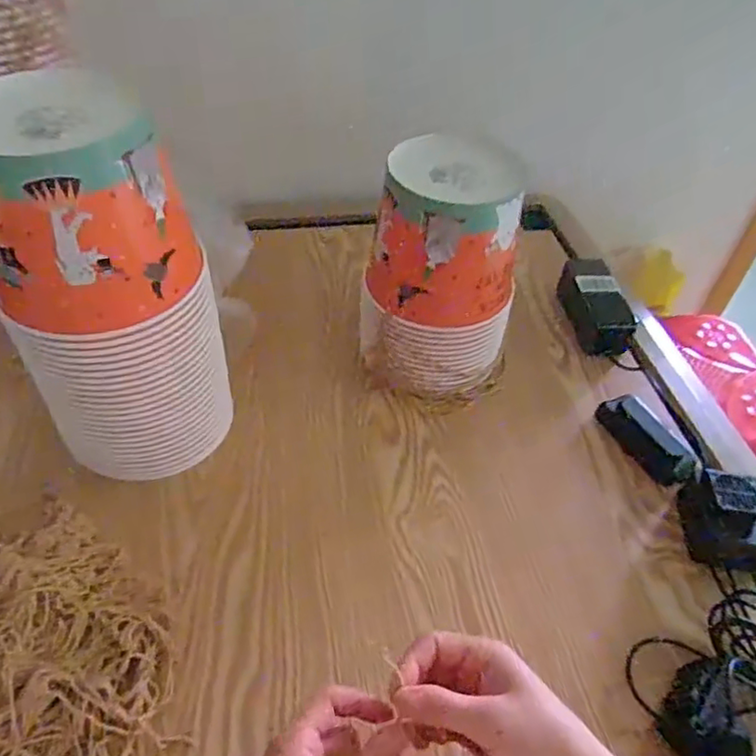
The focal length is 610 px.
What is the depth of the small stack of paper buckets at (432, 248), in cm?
62.9
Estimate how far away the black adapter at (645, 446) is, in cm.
63.8
